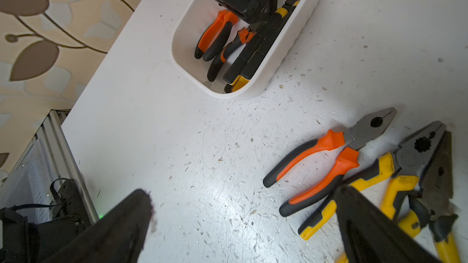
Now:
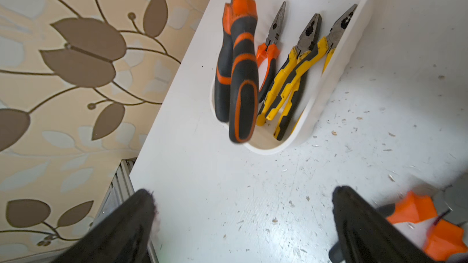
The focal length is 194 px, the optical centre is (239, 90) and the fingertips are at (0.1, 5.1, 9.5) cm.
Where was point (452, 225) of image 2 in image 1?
[352, 150]
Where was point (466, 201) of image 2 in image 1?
[364, 133]
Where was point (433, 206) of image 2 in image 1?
[343, 138]
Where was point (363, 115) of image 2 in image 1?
[306, 73]
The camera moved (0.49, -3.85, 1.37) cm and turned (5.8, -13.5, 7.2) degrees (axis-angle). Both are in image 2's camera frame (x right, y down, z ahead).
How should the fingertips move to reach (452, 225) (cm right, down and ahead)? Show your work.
Same point in image 1: (352, 150)
Lens distortion: small
Without the rotation = (352, 150) rotated by (-5.8, 13.5, -7.2) degrees = (442, 165)
Disparity in y = 165 - 225 = -60 px
Pixels from centre = 165 - 90 = 75 px
Depth = (focal length × move down - pixels from centre × move ahead) / disparity = (194 × (-3.85) - 75 × 1.37) / (-60) = (-746.9 - 102.75) / (-60) = -849.65 / (-60) = 14.2 cm
Right of the camera ≈ 15.7 cm
Down from the camera ≈ 9.3 cm
From the fingertips = (right, down, depth) - fingertips = (15.7, 9.3, 14.2) - (0.1, 5.1, 9.5) = (15.6, 4.2, 4.7) cm
Is that point where the fingertips would close? no
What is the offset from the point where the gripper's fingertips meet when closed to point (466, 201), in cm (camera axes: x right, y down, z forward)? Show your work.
Same point in image 1: (364, 133)
Lens distortion: small
Without the rotation = (364, 133) rotated by (-5.8, 13.5, -7.2) degrees = (455, 143)
Disparity in y = 143 - 201 = -58 px
Pixels from centre = 143 - 90 = 53 px
Depth = (focal length × move down - pixels from centre × move ahead) / disparity = (194 × (-3.85) - 53 × 1.37) / (-58) = (-746.9 - 72.61) / (-58) = -819.51 / (-58) = 14.1 cm
Right of the camera ≈ 16.6 cm
Down from the camera ≈ 7.6 cm
From the fingertips = (right, down, depth) - fingertips = (16.6, 7.6, 14.1) - (0.1, 5.1, 9.5) = (16.5, 2.5, 4.6) cm
Is that point where the fingertips would close? no
